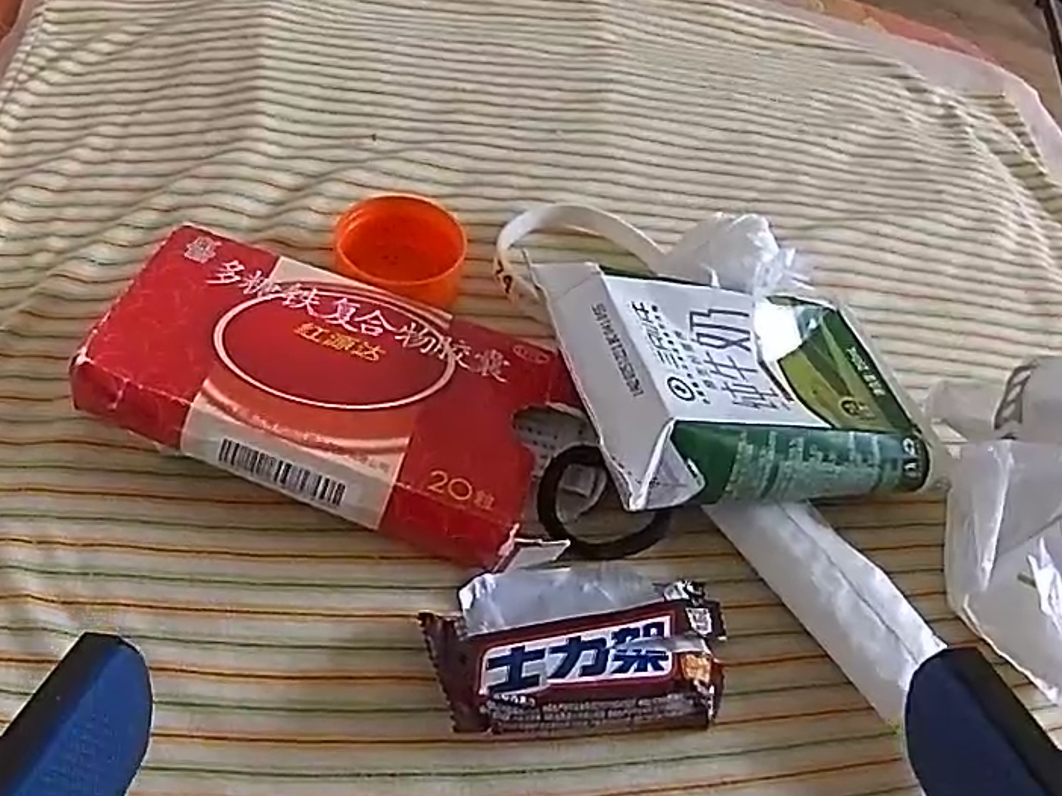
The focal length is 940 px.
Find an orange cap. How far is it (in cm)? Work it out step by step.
Pixel: (400, 242)
Edge pixels: (337, 220), (464, 265)
Size in pixels = sqrt((464 - 337)**2 + (265 - 220)**2) = 135 px
Actual size ~ 4.9 cm
Depth = focal length * actual size / size in pixels = 940 * 4.9 / 135 = 34.1 cm
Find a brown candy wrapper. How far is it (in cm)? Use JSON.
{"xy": [586, 674], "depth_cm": 23.8}
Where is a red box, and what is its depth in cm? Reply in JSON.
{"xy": [306, 401], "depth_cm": 26.0}
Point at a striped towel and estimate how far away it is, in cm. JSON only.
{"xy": [366, 99], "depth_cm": 40.5}
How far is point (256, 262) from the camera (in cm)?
29.5
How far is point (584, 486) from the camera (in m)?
0.285
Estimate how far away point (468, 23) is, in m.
0.464
